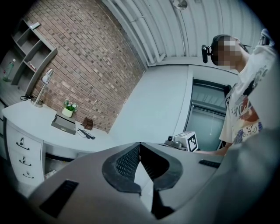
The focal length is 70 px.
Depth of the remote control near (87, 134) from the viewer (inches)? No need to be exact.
Looks like 23 in.

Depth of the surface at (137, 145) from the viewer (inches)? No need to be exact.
Looks like 4 in.

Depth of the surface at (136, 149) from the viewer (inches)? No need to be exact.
Looks like 4 in.

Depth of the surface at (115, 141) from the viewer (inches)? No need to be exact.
Looks like 41 in.

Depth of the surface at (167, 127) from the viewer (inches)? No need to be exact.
Looks like 33 in.

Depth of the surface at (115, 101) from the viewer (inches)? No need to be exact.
Looks like 47 in.

